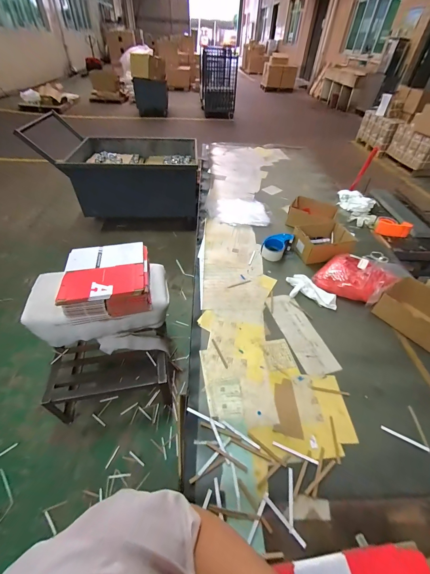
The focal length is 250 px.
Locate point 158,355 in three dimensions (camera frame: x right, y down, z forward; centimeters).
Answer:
(-28.6, 35.0, 127.1)

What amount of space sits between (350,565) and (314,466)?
0.143 metres

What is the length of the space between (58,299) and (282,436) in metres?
0.898

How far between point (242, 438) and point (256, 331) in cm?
29.3

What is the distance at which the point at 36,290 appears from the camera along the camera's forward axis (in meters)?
1.190

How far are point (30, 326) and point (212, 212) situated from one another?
37.27 inches

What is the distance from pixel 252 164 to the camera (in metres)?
1.674

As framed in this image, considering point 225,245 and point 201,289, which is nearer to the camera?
point 201,289

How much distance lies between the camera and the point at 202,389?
2.070 ft

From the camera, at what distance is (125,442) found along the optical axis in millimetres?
1222

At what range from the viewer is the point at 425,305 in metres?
0.841

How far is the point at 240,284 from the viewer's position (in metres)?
0.896

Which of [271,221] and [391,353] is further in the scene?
[271,221]

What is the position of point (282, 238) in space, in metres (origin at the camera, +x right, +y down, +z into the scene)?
(0.272, -0.195, 1.003)

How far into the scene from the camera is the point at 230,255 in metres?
1.001

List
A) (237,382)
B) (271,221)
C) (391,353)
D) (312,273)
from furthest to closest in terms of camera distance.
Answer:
(271,221) → (312,273) → (391,353) → (237,382)

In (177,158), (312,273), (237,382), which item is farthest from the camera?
(177,158)

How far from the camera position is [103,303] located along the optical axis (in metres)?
1.037

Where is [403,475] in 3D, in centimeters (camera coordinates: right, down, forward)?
(39.4, 39.3, 52.1)

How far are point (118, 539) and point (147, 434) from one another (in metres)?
1.223

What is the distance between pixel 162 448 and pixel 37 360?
918mm

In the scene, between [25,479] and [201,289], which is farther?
[25,479]

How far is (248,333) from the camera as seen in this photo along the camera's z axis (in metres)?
0.750
